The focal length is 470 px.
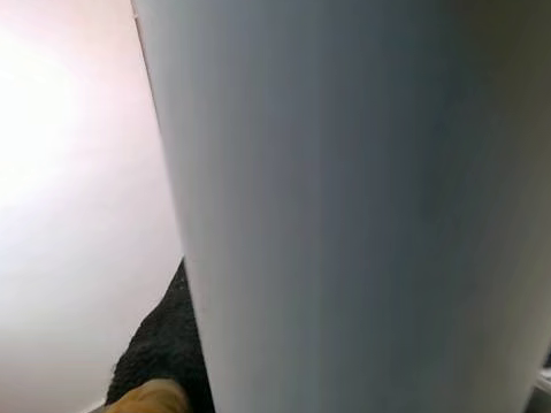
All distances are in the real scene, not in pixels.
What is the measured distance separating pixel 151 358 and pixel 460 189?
2.05 inches

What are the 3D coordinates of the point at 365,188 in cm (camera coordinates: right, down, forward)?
(1.0, -0.2, 5.2)

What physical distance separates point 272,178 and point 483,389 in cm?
4.0

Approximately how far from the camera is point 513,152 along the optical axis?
0.05 m

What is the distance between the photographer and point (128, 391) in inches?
2.78

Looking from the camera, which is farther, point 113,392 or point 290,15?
point 113,392

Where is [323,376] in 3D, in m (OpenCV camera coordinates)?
(0.006, 0.022, 0.061)

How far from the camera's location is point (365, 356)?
59 millimetres

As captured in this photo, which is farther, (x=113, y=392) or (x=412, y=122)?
(x=113, y=392)

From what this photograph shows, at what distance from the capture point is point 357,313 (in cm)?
5.7

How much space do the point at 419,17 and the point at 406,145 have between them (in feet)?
0.04

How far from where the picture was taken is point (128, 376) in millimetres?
72

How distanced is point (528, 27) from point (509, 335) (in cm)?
3.7

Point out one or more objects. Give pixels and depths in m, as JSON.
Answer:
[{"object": "leg", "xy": [377, 204], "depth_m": 0.052}]

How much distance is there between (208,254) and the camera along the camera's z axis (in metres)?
0.06

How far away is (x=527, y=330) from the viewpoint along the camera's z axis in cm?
5.9

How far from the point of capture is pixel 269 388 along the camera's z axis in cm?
6.4
